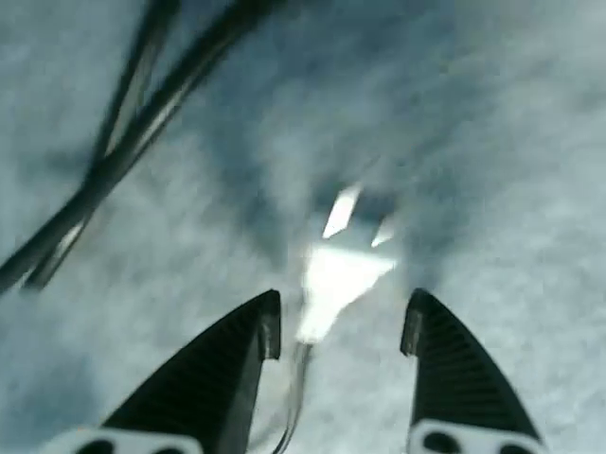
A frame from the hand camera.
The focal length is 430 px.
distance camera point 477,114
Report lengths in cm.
10.1 centimetres
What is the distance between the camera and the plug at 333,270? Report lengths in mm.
129 millimetres
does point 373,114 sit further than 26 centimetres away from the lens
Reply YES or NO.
NO
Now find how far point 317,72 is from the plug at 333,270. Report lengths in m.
0.057 metres
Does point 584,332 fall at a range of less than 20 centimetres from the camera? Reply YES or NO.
YES
